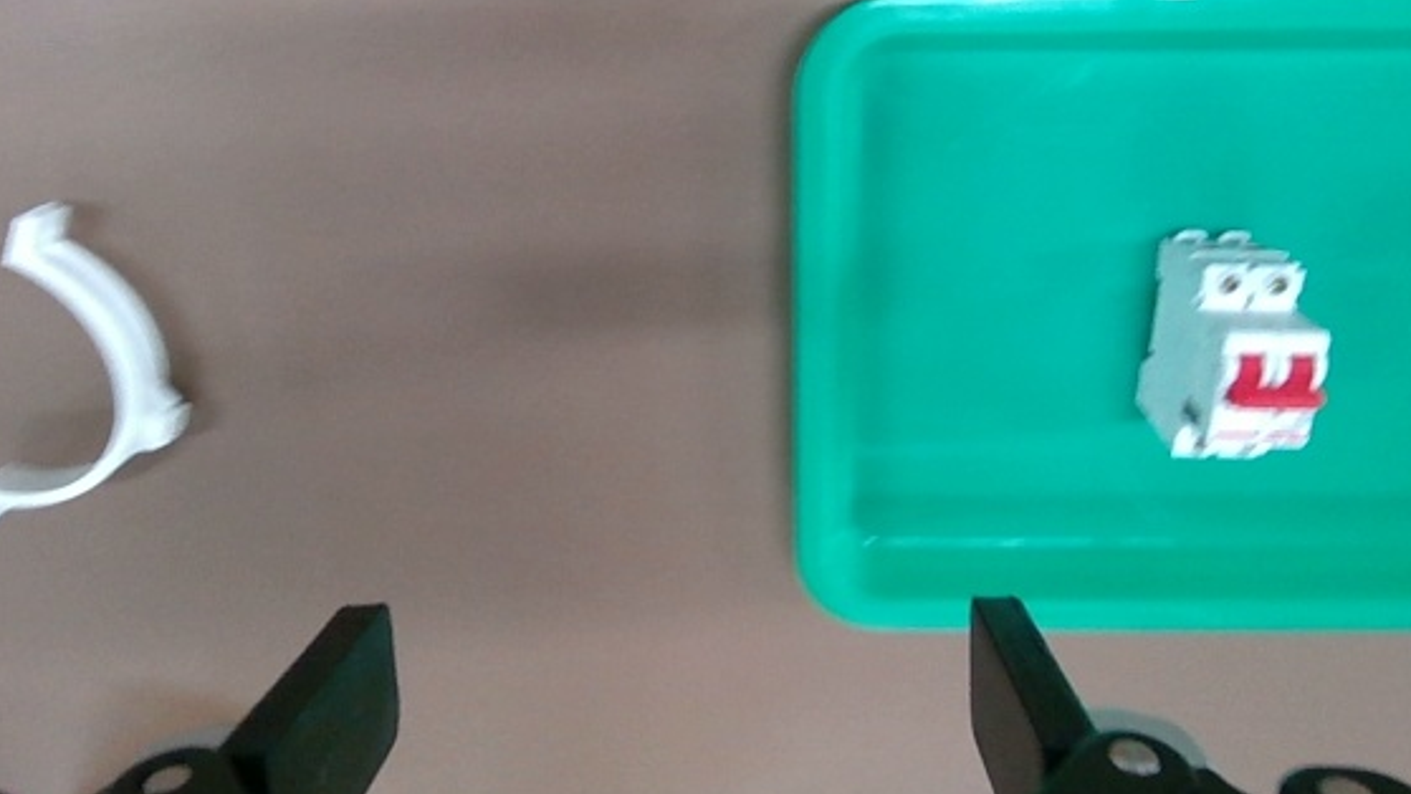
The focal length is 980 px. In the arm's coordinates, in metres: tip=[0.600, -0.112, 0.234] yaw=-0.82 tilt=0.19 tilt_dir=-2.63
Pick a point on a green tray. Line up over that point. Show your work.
Green tray: at (944, 408)
Spot straight below the gripper: (740, 232)
Gap right in the image ~ 0.085 m
Gap up in the image ~ -0.078 m
Image right, in the arm's axes = (cos(yaw), sin(yaw)) = (cos(-0.82), sin(-0.82)) = (0.682, -0.731)
Image up, in the arm's axes = (-sin(yaw), cos(yaw)) = (0.731, 0.682)
Move = gap right * image right + gap up * image up = 0.085 * (0.682, -0.731) + (-0.078) * (0.731, 0.682) = (0.001, -0.115) m
Target = tip + move = (0.600, -0.112) + (0.001, -0.115) = (0.601, -0.227) m
Length of the move = sqrt(0.001**2 + (-0.115)**2) = 0.115 m
Lined up before the move (within 0.02 m)? 0.115 >= 0.02, so no
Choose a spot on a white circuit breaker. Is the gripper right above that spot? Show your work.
White circuit breaker: at (1235, 380)
Spot straight below the gripper: (740, 232)
Gap right in the image ~ 0.172 m
Gap up in the image ~ -0.034 m
Image right, in the arm's axes = (cos(yaw), sin(yaw)) = (cos(-0.82), sin(-0.82)) = (0.682, -0.731)
Image up, in the arm's axes = (-sin(yaw), cos(yaw)) = (0.731, 0.682)
Move = gap right * image right + gap up * image up = 0.172 * (0.682, -0.731) + (-0.034) * (0.731, 0.682) = (0.092, -0.149) m
Target = tip + move = (0.600, -0.112) + (0.092, -0.149) = (0.692, -0.261) m
Length of the move = sqrt(0.092**2 + (-0.149)**2) = 0.175 m
Lined up (within 0.02 m)? 0.175 >= 0.02, so no
